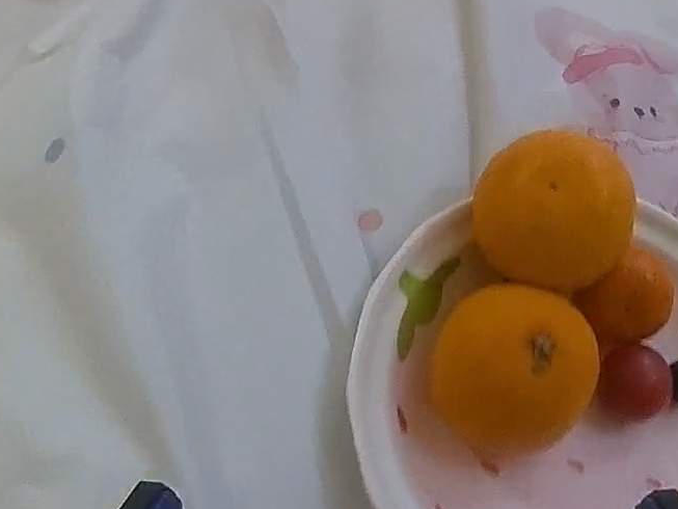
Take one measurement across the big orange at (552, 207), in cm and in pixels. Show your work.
Real size ~ 6.2 cm
Opposite edges: (475, 188), (632, 228)
Size in the image = sqrt((632 - 475)**2 + (228 - 188)**2) = 162 px
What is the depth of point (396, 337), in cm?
24.1
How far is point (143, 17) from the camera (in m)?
0.266
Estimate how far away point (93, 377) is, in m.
0.209
